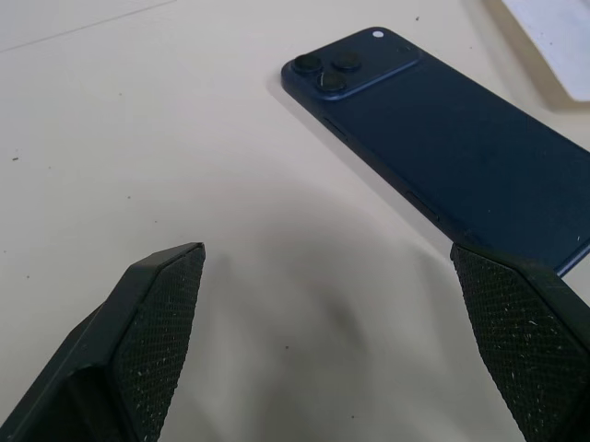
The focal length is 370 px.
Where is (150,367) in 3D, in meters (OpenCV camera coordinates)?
(-0.027, 0.027, 0.066)

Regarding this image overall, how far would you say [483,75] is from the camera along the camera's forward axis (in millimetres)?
193

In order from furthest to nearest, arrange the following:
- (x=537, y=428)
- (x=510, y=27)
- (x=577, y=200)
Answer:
(x=510, y=27) → (x=577, y=200) → (x=537, y=428)

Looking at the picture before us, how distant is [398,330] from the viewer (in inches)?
4.50

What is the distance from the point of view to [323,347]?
11.2cm

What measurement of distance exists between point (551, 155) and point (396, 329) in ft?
0.331

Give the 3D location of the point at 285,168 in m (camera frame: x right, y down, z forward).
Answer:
(-0.005, -0.024, 0.157)

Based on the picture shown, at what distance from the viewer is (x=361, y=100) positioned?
0.167 m

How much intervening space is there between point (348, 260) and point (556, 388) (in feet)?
0.246

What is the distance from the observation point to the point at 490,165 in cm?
14.3

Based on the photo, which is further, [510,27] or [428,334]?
[510,27]

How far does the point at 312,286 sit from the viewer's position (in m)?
0.123

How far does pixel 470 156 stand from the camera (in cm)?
14.6

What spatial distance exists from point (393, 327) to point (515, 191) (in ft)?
0.242

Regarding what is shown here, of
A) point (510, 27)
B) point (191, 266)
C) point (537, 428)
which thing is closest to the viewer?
point (537, 428)

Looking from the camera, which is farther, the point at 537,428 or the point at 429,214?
the point at 429,214

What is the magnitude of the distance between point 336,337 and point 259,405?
0.099ft

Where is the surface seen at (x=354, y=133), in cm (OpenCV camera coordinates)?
(2.5, -3.8, 15.3)

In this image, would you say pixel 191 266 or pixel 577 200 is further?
pixel 577 200

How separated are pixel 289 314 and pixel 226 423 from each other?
3.6cm

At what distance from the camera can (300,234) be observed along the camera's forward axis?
0.445ft

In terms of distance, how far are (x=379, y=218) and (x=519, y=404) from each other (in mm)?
81

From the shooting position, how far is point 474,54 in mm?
203
